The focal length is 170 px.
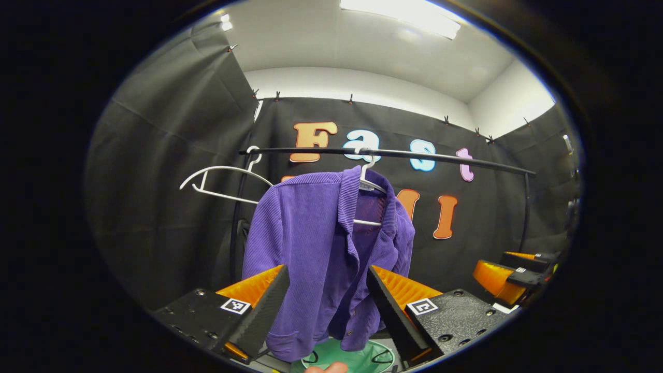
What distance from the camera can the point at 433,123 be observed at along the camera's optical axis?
0.921m

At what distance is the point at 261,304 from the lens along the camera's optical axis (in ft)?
0.237

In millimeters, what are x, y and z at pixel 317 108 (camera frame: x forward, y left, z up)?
(1019, 92, 637)

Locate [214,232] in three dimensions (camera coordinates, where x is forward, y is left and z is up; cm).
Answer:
(67.3, 59.5, -24.9)

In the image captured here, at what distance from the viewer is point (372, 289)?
11.9 centimetres

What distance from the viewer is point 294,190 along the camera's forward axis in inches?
10.57

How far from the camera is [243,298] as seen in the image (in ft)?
0.248

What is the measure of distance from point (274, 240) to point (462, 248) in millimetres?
1041

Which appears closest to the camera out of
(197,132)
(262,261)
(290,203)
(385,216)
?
(262,261)

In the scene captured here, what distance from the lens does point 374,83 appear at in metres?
1.466

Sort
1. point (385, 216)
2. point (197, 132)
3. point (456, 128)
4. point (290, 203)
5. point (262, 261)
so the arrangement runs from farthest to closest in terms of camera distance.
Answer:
point (456, 128) > point (197, 132) > point (385, 216) > point (290, 203) > point (262, 261)

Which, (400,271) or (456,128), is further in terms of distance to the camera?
(456,128)

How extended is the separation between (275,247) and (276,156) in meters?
0.861

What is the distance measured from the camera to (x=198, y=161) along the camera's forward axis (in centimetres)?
55.0

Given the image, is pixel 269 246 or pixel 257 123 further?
pixel 257 123

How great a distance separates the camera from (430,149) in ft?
2.958

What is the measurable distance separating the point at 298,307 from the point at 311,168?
0.831 m

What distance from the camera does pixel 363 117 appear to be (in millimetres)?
996

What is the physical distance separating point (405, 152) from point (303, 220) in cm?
26.7

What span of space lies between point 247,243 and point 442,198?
1.004 metres

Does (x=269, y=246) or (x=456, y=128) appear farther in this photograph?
(x=456, y=128)

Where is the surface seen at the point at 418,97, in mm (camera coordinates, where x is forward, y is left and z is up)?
(1327, -938, 1124)

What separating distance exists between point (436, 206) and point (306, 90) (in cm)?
182.0
